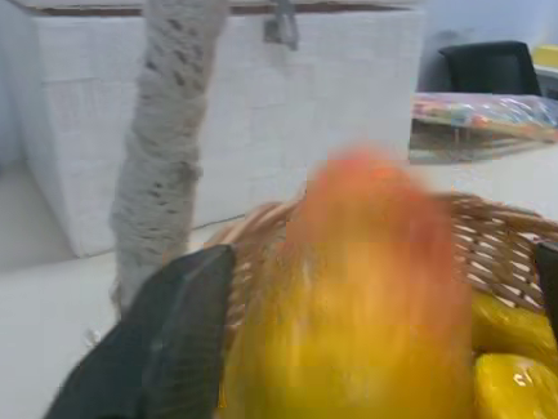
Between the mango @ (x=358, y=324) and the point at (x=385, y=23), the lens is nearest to the mango @ (x=358, y=324).
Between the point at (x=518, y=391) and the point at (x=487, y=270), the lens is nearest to the point at (x=518, y=391).
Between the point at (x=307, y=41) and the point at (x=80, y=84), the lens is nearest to the point at (x=80, y=84).
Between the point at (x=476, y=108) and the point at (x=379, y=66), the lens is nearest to the point at (x=379, y=66).
